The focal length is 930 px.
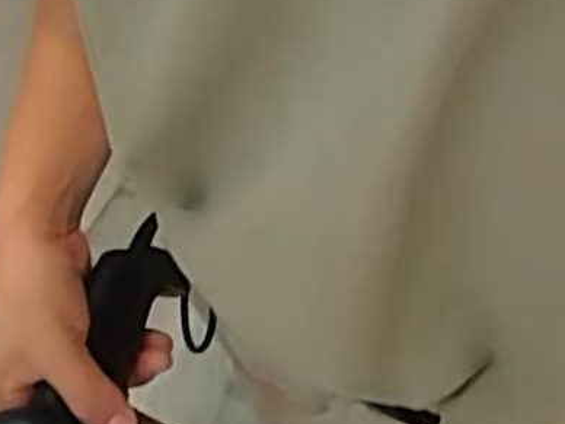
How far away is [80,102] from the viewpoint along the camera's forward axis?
1.557 feet

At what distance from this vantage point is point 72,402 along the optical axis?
1.480 ft

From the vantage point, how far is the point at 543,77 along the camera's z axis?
19.9cm

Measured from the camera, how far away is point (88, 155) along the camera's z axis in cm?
48.1

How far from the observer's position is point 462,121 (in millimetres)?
220

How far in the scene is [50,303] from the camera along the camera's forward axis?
0.456 meters

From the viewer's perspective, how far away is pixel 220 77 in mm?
329

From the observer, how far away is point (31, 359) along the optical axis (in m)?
0.454
